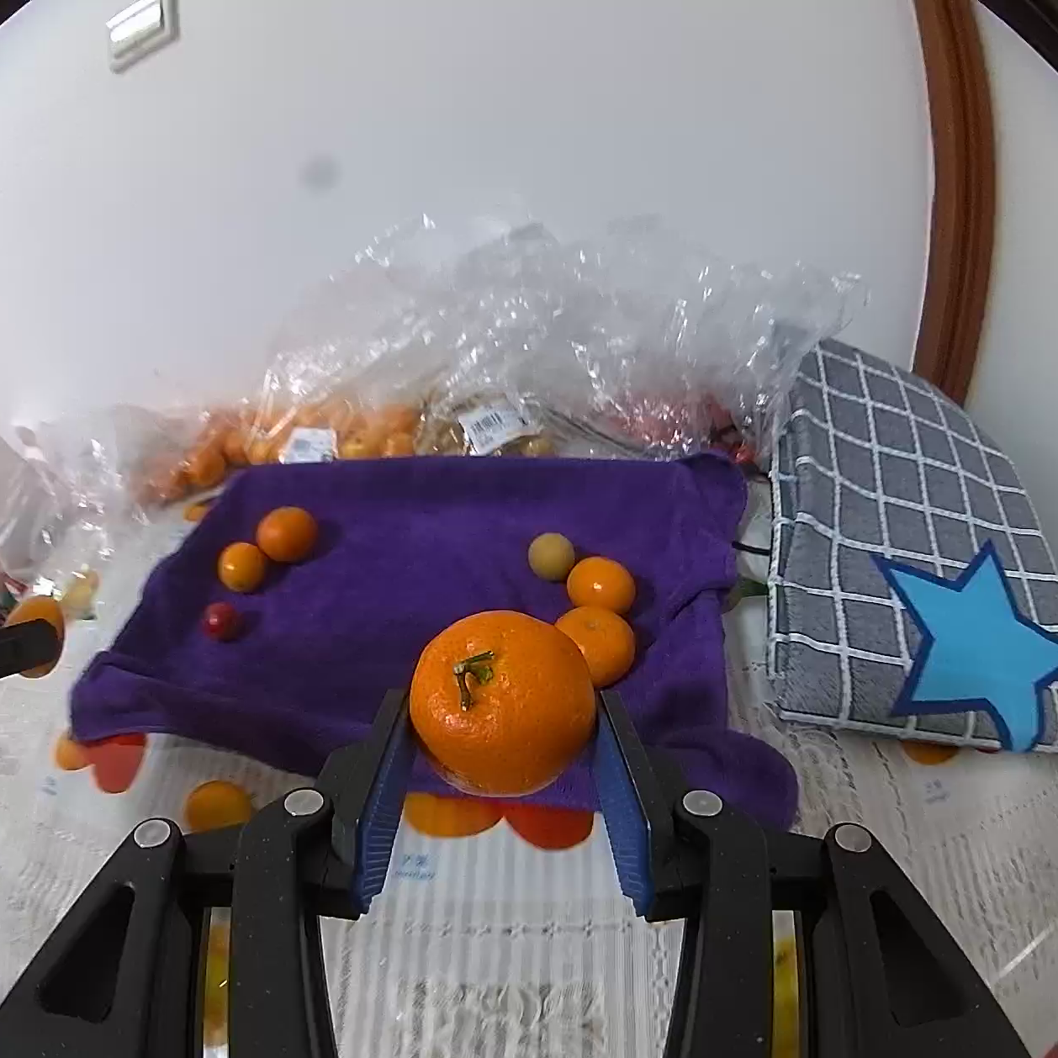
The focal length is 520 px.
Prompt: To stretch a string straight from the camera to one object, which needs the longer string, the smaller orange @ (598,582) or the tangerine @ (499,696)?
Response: the smaller orange

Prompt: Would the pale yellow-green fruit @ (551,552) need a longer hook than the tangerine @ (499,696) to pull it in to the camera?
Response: yes

